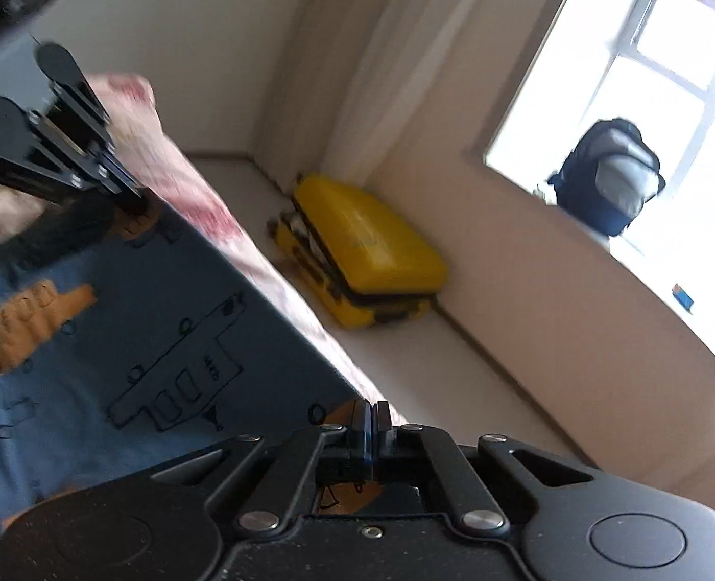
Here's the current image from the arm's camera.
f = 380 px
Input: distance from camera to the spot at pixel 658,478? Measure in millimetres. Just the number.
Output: 902
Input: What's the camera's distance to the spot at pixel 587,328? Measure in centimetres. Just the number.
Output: 111.2
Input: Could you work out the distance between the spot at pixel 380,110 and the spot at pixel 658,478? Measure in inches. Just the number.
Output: 69.7
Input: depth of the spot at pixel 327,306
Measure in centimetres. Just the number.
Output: 130.4
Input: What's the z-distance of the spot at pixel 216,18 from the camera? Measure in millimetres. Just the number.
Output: 1554
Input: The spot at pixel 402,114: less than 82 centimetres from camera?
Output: No.
